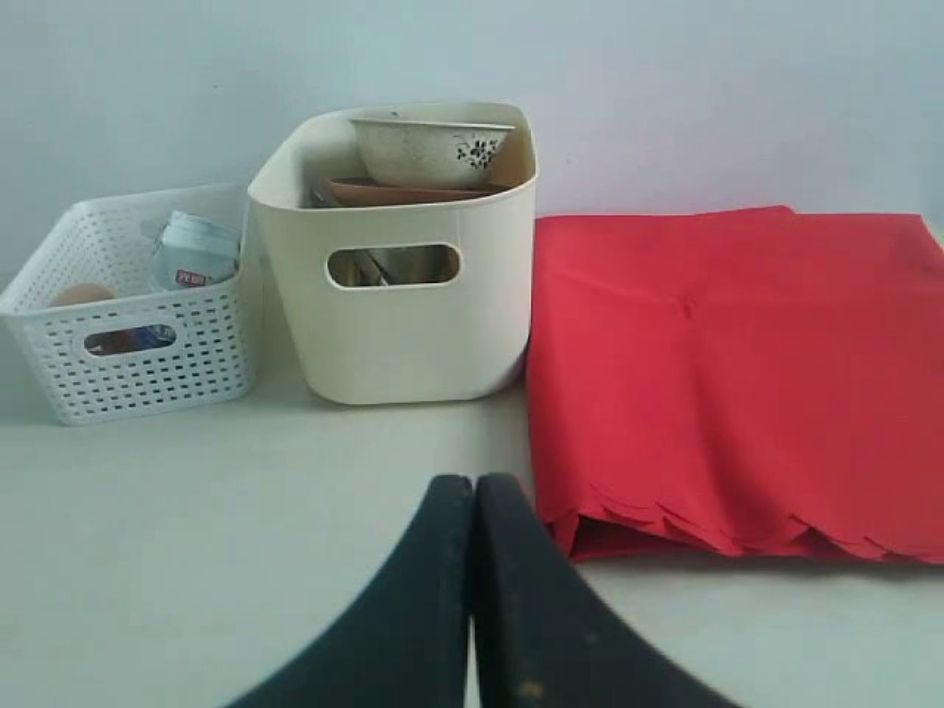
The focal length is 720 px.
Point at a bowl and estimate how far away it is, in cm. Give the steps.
Location: (404, 154)
Edges: (360, 150), (492, 158)
Span in pixels = sqrt((492 - 360)^2 + (158 - 150)^2) = 132 px
Physical span: about 9.9 cm
Depth = focal length * physical span / span in pixels = 720 * 9.9 / 132 = 54.0 cm
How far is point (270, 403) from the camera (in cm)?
50.0
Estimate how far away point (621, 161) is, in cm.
66.3
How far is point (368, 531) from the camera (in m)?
0.390
